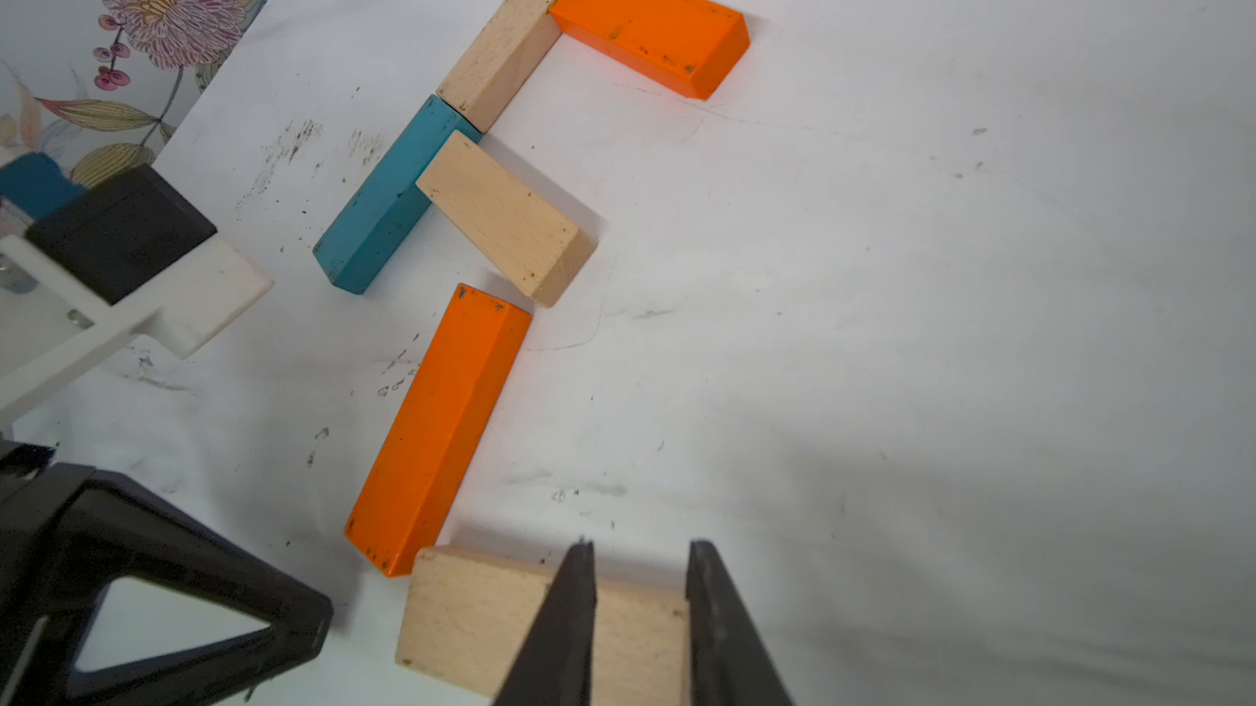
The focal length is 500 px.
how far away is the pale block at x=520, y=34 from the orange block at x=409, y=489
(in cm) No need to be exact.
Approximately 18 cm.
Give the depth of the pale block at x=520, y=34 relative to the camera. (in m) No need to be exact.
Approximately 0.22 m.
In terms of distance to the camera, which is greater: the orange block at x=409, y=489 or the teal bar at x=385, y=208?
The teal bar.
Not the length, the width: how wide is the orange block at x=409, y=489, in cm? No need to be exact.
Approximately 3 cm.
